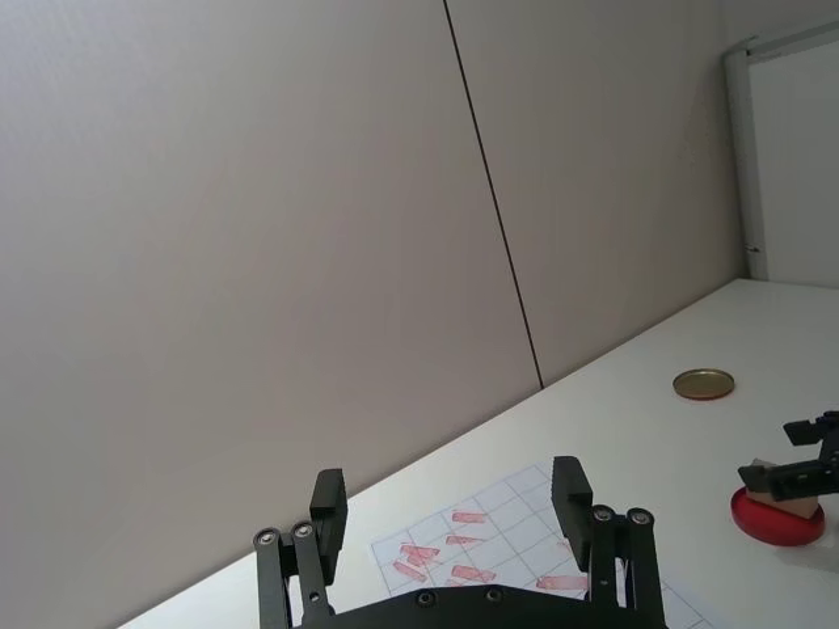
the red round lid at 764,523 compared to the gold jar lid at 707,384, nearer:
red round lid
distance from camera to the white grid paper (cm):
47.1
